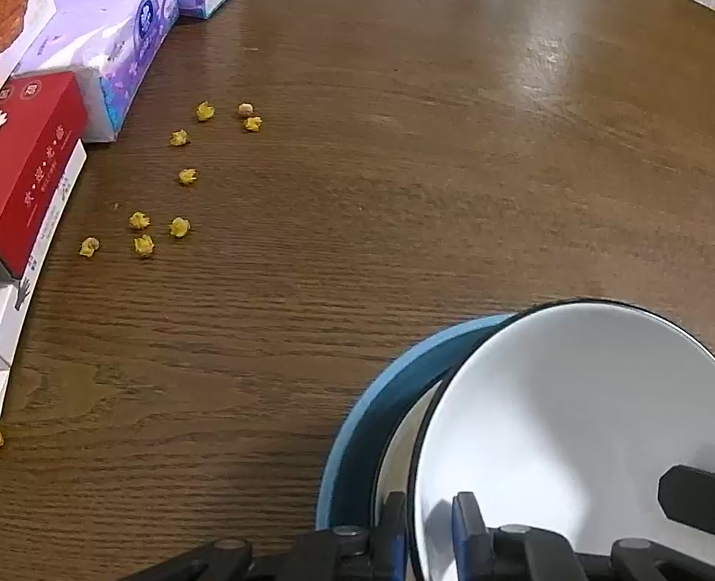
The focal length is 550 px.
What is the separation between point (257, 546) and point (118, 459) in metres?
0.073

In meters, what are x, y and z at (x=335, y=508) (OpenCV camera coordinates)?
(-0.007, 0.061, 0.147)

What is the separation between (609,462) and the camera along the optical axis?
6.63 inches

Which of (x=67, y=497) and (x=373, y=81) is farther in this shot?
(x=373, y=81)

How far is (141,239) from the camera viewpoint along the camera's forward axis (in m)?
0.266

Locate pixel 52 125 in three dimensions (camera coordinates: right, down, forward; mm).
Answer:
(-155, -87, 238)

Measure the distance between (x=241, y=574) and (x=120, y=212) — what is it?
245 millimetres

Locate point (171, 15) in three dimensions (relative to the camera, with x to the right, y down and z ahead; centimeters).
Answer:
(-14.0, -20.3, 34.9)

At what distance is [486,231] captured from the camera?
29.7 cm

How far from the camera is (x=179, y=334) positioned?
0.816 feet

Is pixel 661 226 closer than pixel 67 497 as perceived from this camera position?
No

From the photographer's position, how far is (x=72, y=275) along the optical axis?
25.9 cm

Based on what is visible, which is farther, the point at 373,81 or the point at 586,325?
the point at 373,81

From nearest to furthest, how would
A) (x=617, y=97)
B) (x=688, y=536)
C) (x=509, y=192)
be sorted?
(x=688, y=536) → (x=509, y=192) → (x=617, y=97)

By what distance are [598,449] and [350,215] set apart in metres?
0.177

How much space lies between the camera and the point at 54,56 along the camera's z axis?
9.86 inches

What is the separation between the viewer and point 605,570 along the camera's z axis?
0.082 meters

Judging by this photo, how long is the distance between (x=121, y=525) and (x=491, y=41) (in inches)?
16.24

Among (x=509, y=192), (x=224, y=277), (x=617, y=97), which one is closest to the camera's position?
(x=224, y=277)

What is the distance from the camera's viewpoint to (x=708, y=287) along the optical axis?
301mm

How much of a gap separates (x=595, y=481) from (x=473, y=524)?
84 millimetres

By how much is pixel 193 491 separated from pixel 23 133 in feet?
0.627

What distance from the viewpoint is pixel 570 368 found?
0.162m
